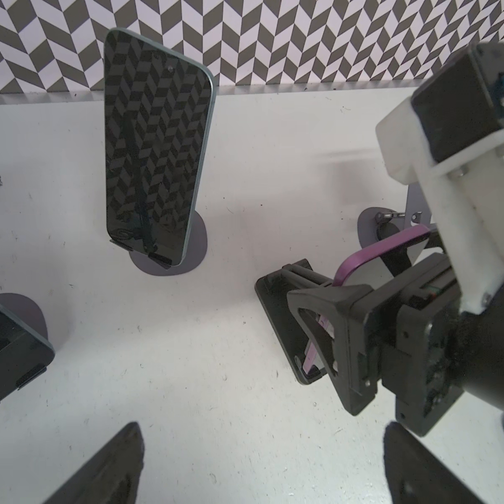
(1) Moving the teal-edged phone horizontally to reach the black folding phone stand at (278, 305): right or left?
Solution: right
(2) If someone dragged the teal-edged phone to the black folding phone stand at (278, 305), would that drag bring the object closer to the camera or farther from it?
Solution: farther
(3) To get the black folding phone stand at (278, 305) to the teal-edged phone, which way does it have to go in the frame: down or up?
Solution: up
